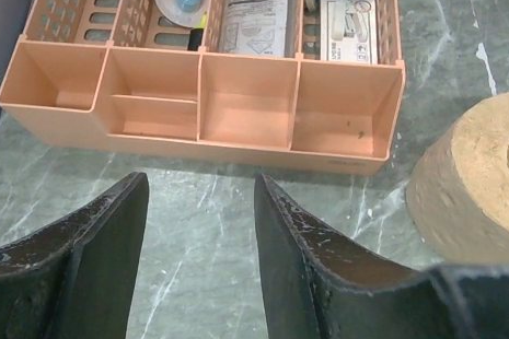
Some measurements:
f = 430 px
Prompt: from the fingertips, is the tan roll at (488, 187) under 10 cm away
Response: no

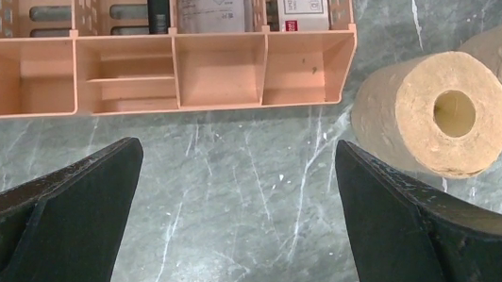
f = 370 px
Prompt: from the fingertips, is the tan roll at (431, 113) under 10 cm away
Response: no

